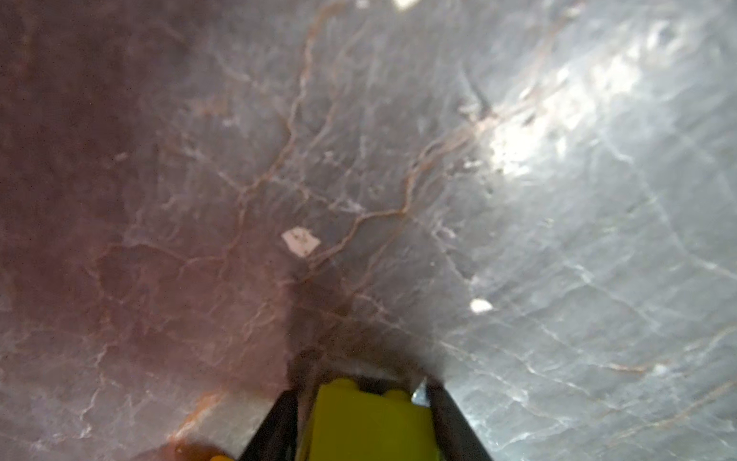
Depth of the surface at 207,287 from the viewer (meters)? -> About 0.076 meters
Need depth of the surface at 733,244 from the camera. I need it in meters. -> About 0.066 meters
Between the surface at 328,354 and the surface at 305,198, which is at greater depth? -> The surface at 328,354
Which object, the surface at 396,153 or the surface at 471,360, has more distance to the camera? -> The surface at 471,360
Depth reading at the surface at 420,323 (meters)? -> About 0.080 meters
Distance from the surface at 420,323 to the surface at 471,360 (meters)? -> About 0.020 meters
